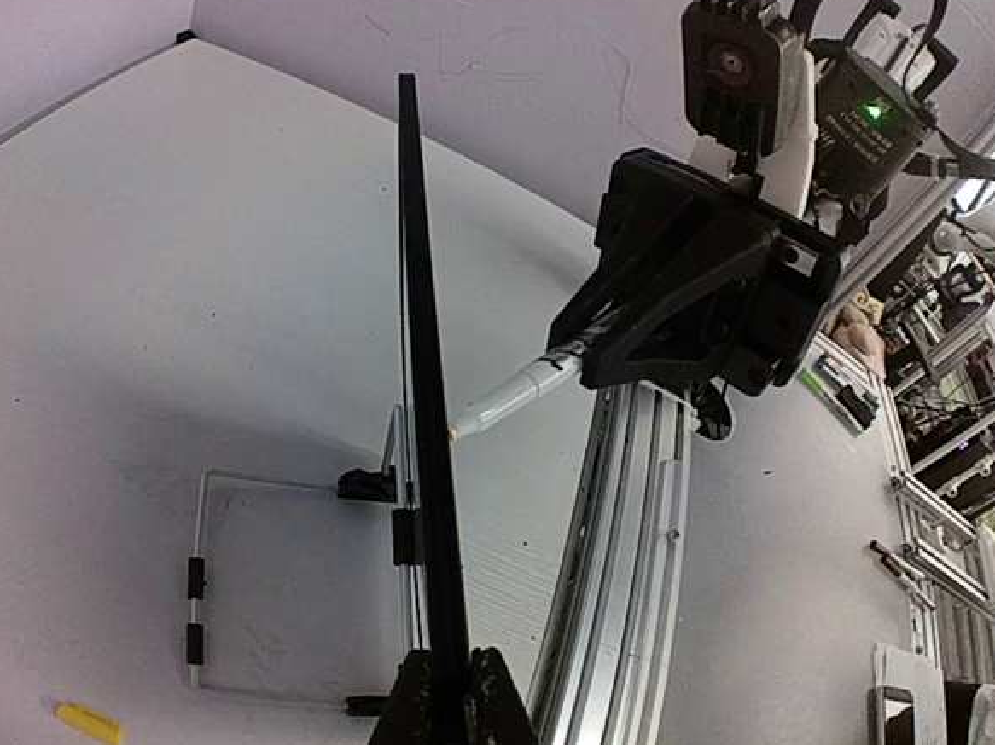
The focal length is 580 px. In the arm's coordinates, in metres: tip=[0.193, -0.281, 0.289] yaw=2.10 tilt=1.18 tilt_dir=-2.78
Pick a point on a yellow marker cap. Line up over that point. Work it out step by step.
Yellow marker cap: at (91, 721)
Going straight down, the gripper lands at: (294, 740)
Error right in the image ≈ -0.126 m
Error up in the image ≈ -0.014 m (measured in the arm's xy plane; from this camera angle, the point appears above the landing spot)
Image right, in the arm's axes = (cos(yaw), sin(yaw)) = (cos(2.10), sin(2.10)) = (-0.505, 0.863)
Image up, in the arm's axes = (-sin(yaw), cos(yaw)) = (-0.863, -0.505)
Move = error right * image right + error up * image up = -0.126 * (-0.505, 0.863) + (-0.014) * (-0.863, -0.505) = (0.076, -0.102) m
Target = tip + move = (0.193, -0.281) + (0.076, -0.102) = (0.269, -0.383) m
Length of the move = sqrt(0.076^2 + (-0.102)^2) = 0.127 m
Lined up before moving (within 0.02 m)? 0.127 >= 0.02, so no
